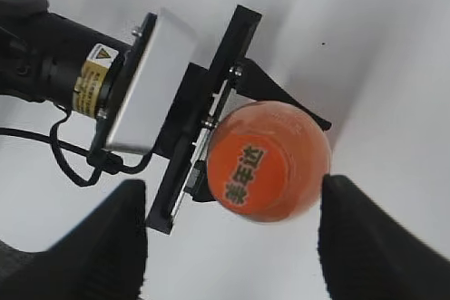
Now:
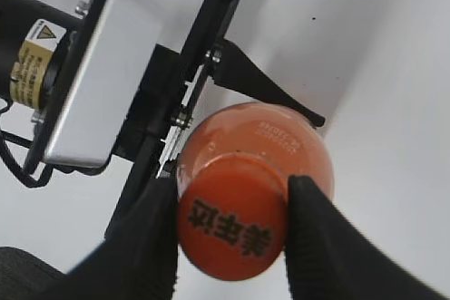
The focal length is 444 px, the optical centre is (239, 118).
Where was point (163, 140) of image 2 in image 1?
[194, 143]
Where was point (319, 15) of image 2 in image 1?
[328, 40]
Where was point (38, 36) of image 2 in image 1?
[97, 57]
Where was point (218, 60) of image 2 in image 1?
[239, 74]
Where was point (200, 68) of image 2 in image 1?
[225, 82]
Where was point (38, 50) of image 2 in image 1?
[97, 67]
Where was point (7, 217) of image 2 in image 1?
[56, 220]
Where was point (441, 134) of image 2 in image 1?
[439, 142]
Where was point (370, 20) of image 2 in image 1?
[372, 42]
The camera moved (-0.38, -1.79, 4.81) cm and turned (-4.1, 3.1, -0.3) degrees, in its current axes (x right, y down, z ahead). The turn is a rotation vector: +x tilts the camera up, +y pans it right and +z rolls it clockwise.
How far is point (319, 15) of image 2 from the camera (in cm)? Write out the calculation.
Same point in image 1: (328, 40)
Lens distortion: small
Corrected for the turn = (328, 40) rotated by (4.1, -3.1, 0.3) degrees = (305, 8)
Shift in x = 305 - 319 = -14 px
Pixels from centre = 305 - 239 = 66 px
Depth = (focal length * move right - pixels from centre * move ahead) / shift = (444 * (-0.38) - 66 * 4.81) / (-14) = (-168.72 - 317.46) / (-14) = -486.18 / (-14) = 34.7 cm
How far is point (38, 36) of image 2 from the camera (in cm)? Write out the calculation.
Same point in image 1: (97, 57)
Lens distortion: small
Corrected for the turn = (97, 57) rotated by (4.1, -3.1, 0.3) degrees = (68, 22)
Shift in x = 68 - 38 = 30 px
Pixels from centre = 68 - 239 = -171 px
Depth = (focal length * move right - pixels from centre * move ahead) / shift = (444 * (-0.38) - (-171) * 4.81) / 30 = (-168.72 - (-822.51)) / 30 = 653.79 / 30 = 21.8 cm
